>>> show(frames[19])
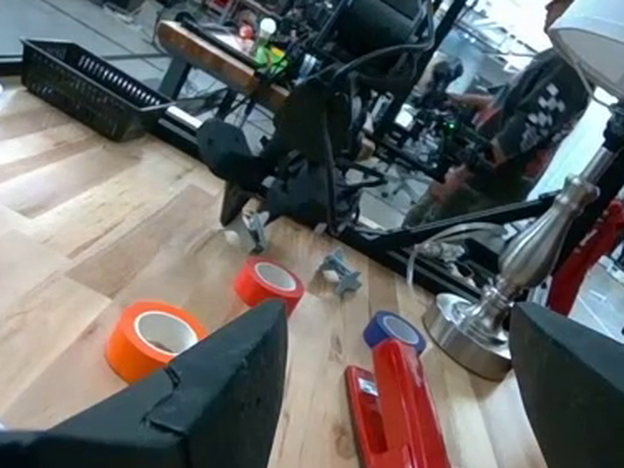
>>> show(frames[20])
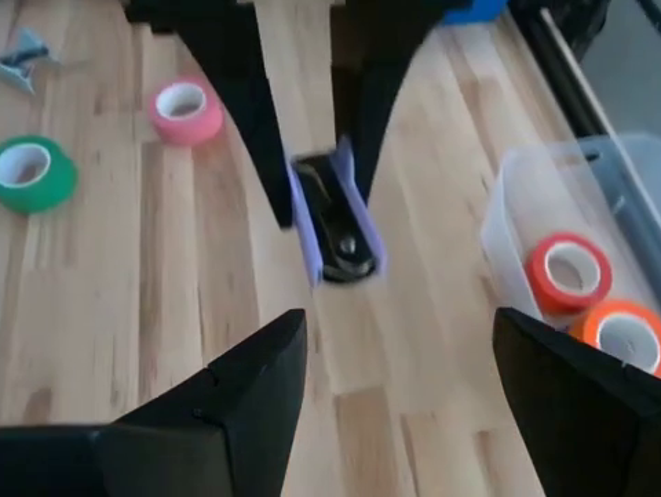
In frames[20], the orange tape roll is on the right.
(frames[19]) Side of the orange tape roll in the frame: left.
